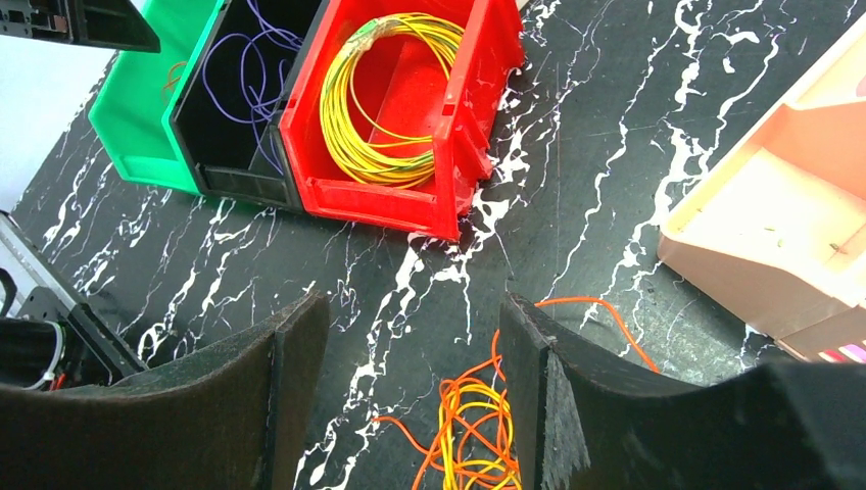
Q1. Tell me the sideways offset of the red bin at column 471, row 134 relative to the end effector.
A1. Right by 3.2 cm.

